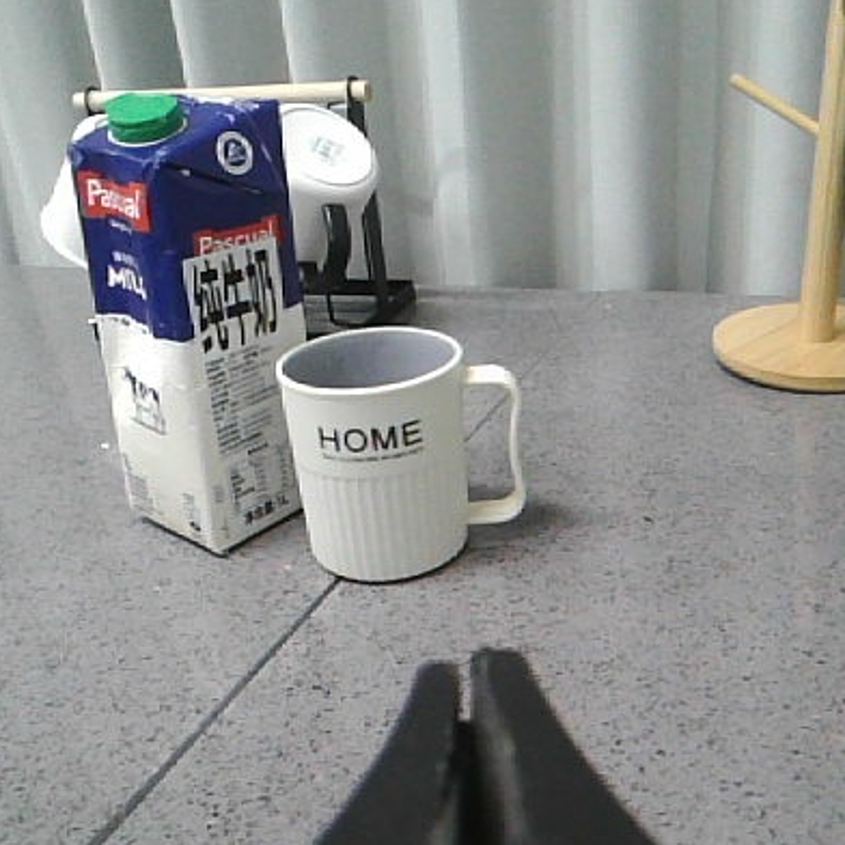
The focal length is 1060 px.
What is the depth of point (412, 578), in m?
0.48
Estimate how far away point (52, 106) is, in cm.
99.0
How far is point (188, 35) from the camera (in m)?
0.88
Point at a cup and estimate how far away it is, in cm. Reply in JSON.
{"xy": [371, 397], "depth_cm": 43.7}
